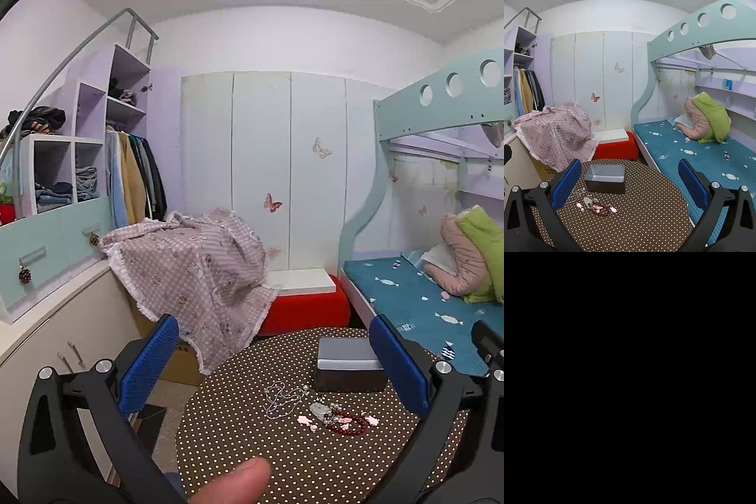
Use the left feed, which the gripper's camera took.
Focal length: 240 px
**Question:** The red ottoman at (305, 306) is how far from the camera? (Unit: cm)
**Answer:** approx. 142.8 cm

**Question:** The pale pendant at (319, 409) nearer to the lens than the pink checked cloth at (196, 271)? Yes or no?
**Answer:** yes

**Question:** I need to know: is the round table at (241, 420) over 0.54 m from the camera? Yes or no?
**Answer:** no

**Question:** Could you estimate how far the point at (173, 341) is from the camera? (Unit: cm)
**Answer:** approx. 10.7 cm

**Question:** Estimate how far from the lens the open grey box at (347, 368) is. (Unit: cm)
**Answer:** approx. 35.4 cm

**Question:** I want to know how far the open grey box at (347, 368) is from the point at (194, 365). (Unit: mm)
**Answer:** approx. 977 mm

